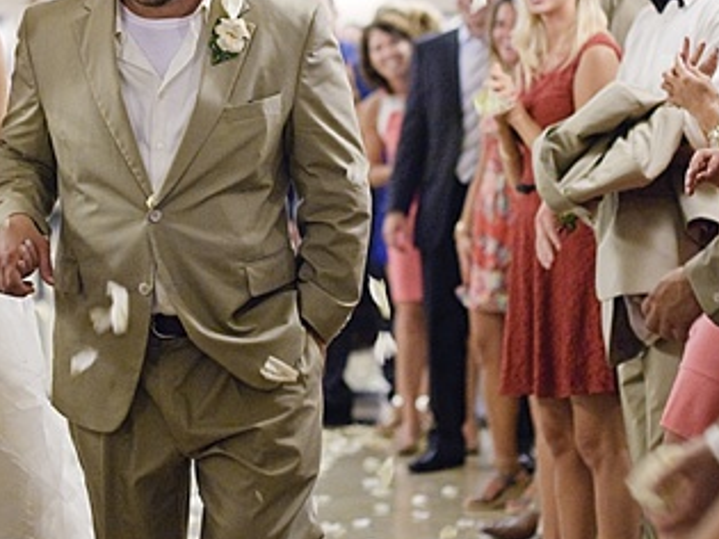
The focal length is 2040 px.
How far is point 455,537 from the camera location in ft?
21.5

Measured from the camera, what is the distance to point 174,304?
3.92 meters

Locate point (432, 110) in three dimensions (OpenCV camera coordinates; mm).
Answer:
(268, -583, 7517)

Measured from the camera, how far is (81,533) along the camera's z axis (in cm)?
456

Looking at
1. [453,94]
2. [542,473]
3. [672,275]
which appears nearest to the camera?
[672,275]

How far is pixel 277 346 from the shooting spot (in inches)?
157

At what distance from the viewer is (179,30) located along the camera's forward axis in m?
4.08

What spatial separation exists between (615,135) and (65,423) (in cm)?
138

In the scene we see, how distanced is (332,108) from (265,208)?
0.79 ft

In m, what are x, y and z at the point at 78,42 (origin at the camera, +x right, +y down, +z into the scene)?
(-0.56, -0.45, 4.04)

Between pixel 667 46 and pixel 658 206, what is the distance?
505 millimetres

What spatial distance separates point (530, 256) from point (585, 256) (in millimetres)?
253

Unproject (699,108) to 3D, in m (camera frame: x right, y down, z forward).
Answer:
(0.66, -0.32, 4.03)

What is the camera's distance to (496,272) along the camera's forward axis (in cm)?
684

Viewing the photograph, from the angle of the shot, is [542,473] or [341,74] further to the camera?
[542,473]

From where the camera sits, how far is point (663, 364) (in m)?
4.17

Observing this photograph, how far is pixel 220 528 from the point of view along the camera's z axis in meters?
4.02

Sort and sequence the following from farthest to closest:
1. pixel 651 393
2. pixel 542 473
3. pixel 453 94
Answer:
pixel 453 94
pixel 542 473
pixel 651 393

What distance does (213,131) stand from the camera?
156 inches

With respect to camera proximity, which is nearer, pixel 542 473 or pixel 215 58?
pixel 215 58

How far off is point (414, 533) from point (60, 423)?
2282mm

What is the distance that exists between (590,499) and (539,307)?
51cm
